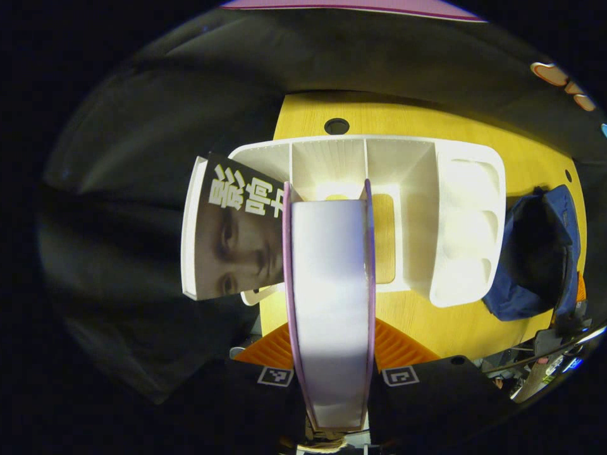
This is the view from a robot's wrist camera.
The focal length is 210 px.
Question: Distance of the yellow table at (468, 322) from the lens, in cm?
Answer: 29.1 cm

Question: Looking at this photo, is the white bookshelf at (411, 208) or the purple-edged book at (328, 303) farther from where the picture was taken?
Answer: the white bookshelf

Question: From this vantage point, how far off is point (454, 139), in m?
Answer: 0.322 m

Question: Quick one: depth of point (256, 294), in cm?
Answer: 27.9 cm

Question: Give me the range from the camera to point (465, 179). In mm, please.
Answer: 176 mm

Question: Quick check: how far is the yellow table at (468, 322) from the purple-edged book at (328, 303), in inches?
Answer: 17.9 in

